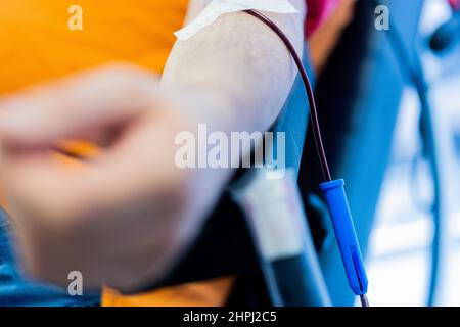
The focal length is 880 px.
**How much length does the blue roller clamp at (346, 235) have in mm?**
60 mm

**Checking: how far is the blue roller clamp at (346, 235) from my camera right now in mm?**
448 mm

